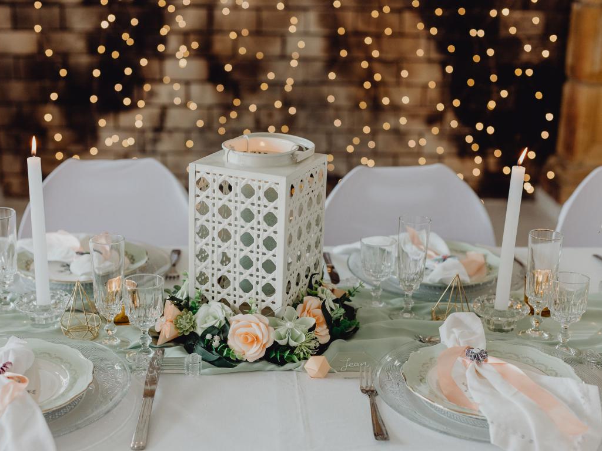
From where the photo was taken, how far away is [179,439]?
1.13 meters

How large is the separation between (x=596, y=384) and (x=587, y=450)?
0.24m

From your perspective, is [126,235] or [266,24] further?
[266,24]

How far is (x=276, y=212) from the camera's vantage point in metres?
1.37

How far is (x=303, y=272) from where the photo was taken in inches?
59.4

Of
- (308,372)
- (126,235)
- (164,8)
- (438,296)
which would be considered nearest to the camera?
(308,372)

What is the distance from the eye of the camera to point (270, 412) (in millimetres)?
1221

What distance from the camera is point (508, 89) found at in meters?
4.12

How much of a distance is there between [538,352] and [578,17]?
309cm

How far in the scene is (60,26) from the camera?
3900 millimetres

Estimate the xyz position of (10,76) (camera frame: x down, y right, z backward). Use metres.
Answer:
(-0.80, -1.55, -3.96)

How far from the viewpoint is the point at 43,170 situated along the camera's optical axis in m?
4.04

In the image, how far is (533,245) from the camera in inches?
60.3

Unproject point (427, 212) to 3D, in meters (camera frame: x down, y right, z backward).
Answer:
(-0.04, 0.40, -2.37)

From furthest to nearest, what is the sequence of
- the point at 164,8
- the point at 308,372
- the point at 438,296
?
1. the point at 164,8
2. the point at 438,296
3. the point at 308,372

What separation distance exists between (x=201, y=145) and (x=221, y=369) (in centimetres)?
289

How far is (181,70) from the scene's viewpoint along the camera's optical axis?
3973 mm

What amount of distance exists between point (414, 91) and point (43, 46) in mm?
1993

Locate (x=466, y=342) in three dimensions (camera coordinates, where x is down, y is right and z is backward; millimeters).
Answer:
(200, 283, -1283)

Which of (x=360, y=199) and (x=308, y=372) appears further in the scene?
(x=360, y=199)

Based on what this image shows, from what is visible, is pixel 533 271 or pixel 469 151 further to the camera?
pixel 469 151

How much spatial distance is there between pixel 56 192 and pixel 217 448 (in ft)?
4.59

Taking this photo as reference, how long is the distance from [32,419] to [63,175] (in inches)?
53.1
